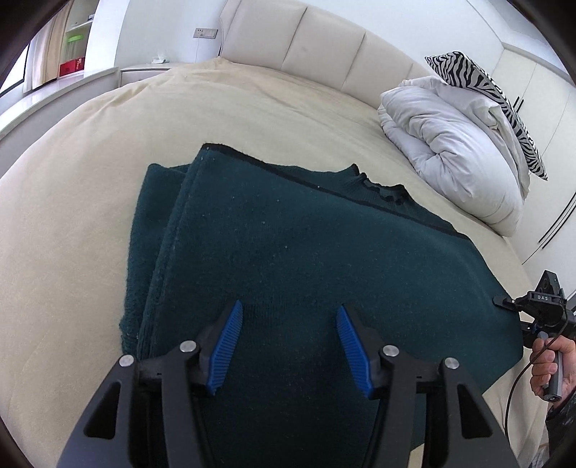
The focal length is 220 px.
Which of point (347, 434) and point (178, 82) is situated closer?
point (347, 434)

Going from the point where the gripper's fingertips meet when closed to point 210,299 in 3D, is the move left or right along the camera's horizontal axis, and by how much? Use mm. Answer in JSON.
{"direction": "left", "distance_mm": 42}

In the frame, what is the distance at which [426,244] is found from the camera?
22.4cm

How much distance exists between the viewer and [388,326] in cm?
14.3

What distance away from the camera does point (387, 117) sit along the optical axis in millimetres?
754

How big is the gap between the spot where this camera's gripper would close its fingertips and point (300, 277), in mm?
21

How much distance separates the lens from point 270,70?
1018 mm

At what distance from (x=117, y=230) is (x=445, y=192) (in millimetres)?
655

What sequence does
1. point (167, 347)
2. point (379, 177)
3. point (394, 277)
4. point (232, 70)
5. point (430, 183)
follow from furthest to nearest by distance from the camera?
point (232, 70)
point (430, 183)
point (379, 177)
point (394, 277)
point (167, 347)

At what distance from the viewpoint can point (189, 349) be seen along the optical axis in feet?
0.237

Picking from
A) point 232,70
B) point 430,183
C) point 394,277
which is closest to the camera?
point 394,277

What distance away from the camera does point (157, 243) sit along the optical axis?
0.384 ft

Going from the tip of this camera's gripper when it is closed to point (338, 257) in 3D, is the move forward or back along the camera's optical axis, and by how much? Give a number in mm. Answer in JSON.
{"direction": "forward", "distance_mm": 31}

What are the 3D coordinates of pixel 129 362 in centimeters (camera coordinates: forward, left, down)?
(6.0, 6.1, 4.4)

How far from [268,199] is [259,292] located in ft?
0.262

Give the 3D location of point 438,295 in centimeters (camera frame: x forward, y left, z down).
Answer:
(18.3, -15.3, 4.7)

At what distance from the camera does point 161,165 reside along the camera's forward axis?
166mm

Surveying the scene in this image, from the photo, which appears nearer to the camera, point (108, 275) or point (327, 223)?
point (108, 275)

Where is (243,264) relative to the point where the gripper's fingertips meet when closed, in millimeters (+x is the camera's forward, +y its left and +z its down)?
(1, 27, -26)

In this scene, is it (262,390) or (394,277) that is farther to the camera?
(394,277)

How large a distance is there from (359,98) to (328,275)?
166.4 centimetres

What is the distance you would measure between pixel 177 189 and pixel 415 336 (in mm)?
220

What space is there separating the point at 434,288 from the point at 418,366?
0.156 m

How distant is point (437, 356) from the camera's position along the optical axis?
140mm

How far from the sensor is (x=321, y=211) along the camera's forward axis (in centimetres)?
18.4

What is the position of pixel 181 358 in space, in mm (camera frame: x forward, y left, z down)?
(67, 39, 40)

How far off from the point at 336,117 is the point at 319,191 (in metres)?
0.509
